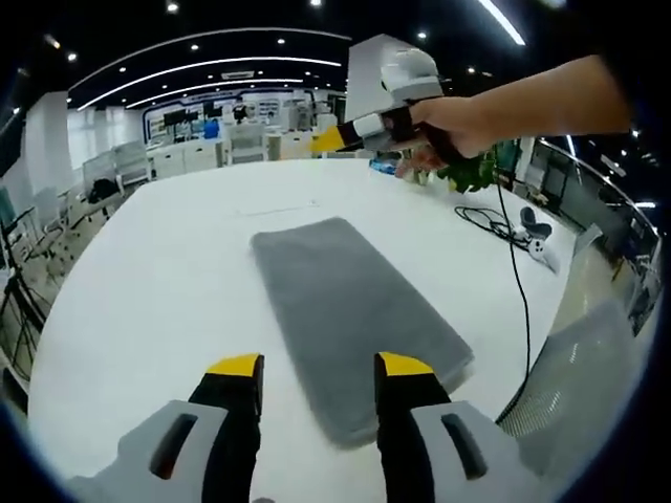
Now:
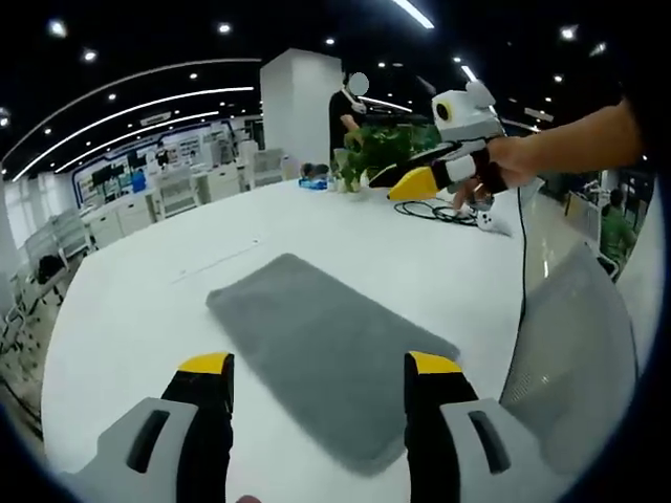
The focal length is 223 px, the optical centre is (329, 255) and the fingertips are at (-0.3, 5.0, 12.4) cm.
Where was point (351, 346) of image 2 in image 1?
[374, 314]
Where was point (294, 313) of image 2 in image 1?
[330, 270]
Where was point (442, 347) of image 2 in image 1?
[458, 345]
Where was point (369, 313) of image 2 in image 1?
[400, 290]
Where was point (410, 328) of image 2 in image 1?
[434, 316]
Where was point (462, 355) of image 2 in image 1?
[476, 360]
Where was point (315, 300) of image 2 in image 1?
[352, 264]
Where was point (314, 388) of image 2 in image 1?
[325, 341]
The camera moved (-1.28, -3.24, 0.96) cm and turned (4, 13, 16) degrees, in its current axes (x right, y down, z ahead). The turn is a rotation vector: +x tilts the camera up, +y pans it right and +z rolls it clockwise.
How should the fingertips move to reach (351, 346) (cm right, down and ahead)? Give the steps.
In image 1: (374, 314)
Lens distortion: too large to triangulate
Depth by eye ~ 28.2 cm
Right of the camera ~ 3.0 cm
Down from the camera ~ 12.2 cm
From the fingertips = (right, down, depth) - fingertips = (3.0, 12.2, 28.2) - (-0.3, 5.0, 12.4) = (3.3, 7.2, 15.8) cm
Is that point where the fingertips would close? no
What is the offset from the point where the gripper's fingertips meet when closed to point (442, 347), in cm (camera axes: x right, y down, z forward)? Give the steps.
In image 1: (458, 345)
Lens distortion: too large to triangulate
Depth by eye ~ 26.2 cm
Right of the camera ~ 15.8 cm
Down from the camera ~ 12.8 cm
From the fingertips = (right, down, depth) - fingertips = (15.8, 12.8, 26.2) - (-0.3, 5.0, 12.4) = (16.1, 7.8, 13.8) cm
Is that point where the fingertips would close? no
